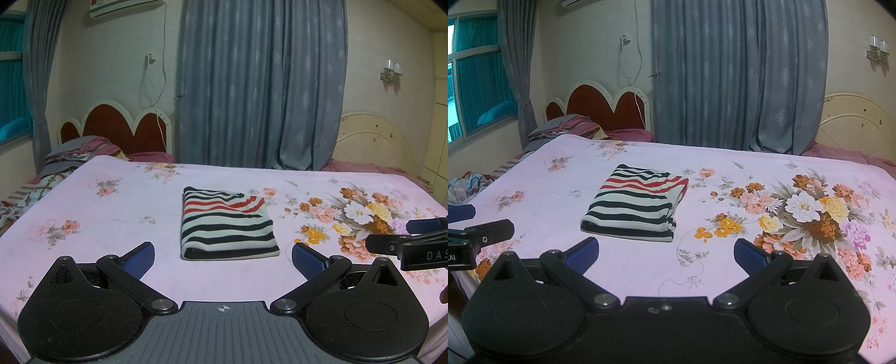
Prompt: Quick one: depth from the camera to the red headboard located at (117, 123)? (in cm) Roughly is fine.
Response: 179

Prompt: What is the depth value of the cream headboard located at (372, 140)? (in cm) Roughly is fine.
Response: 184

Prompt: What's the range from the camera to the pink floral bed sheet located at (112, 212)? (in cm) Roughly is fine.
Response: 55

